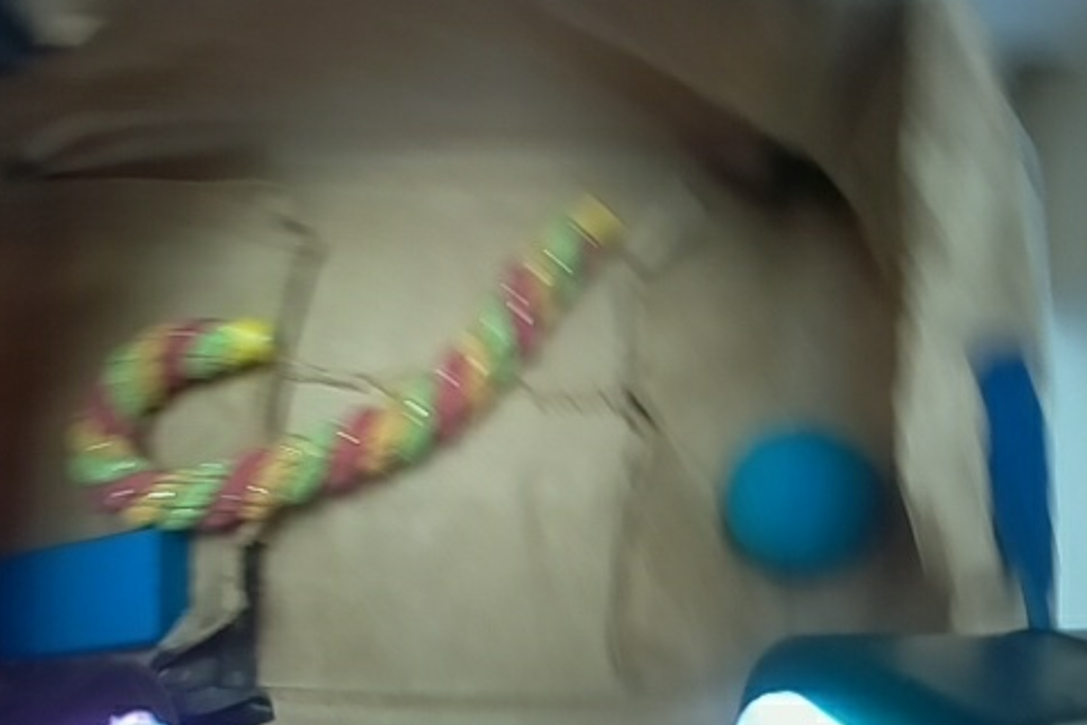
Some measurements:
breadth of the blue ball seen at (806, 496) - 39 millimeters
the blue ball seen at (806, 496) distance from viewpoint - 187 millimeters
